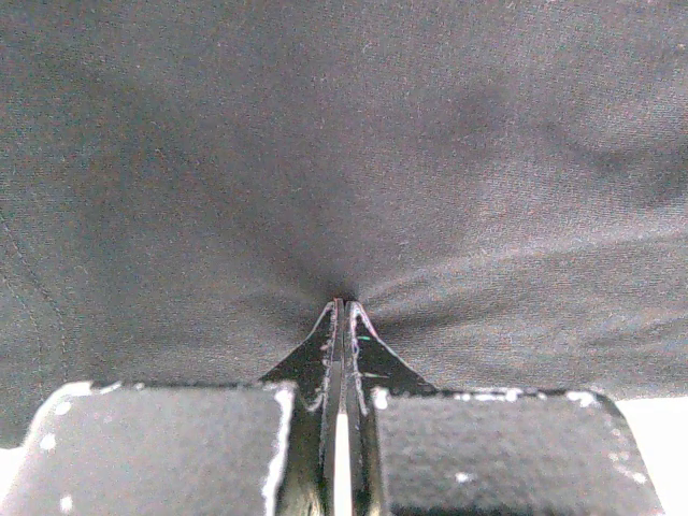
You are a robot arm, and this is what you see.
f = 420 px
Question: From the camera's point of view, how much farther is the cloth at (355, 161) than the spot at pixel (284, 362)? (Unit: cm) Tell me briefly.
Answer: Roughly 2.3 centimeters farther from the camera.

Question: Does the camera see the spot at pixel (72, 211) at a greater distance than the spot at pixel (258, 26)?
Answer: yes

Question: What is the depth value of the spot at pixel (558, 149)? (Unit: cm) Tell me briefly.
Answer: Roughly 11.8 centimeters from the viewpoint.

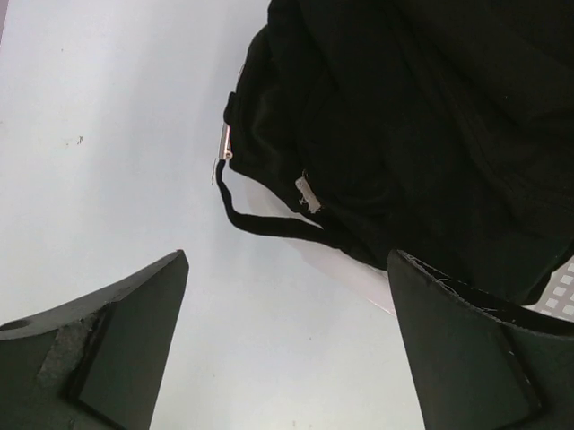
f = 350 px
Question: From the camera's point of view, how much farther is the spot at pixel (129, 109) than the black t-shirt at (430, 117)? (Unit: cm) Tell me briefly.
Answer: Roughly 15.4 centimeters farther from the camera.

Question: Does the camera see the small white tag at (307, 193) at a greater distance than the spot at pixel (187, 81)?
Answer: no

Question: What is the depth value of the spot at pixel (436, 374)? (Unit: cm) Tell me briefly.
Answer: Roughly 10.2 centimeters from the viewpoint.

